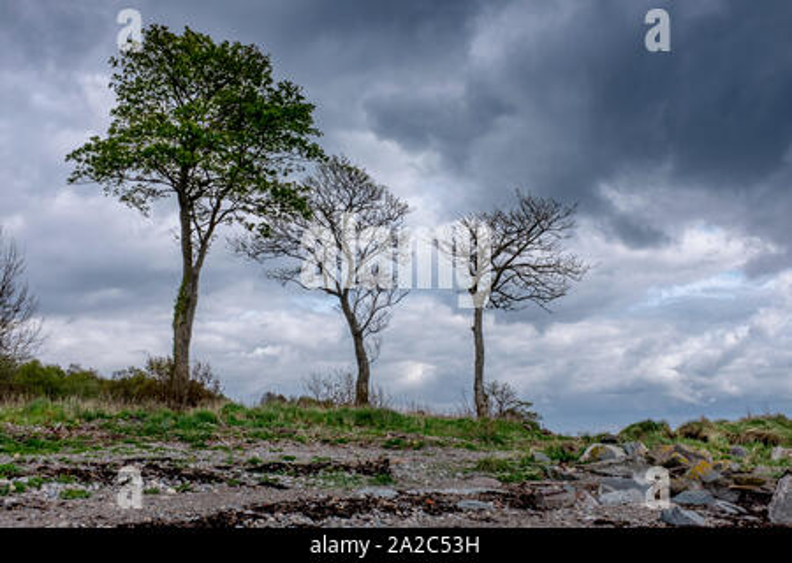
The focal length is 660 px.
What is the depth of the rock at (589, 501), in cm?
936.7
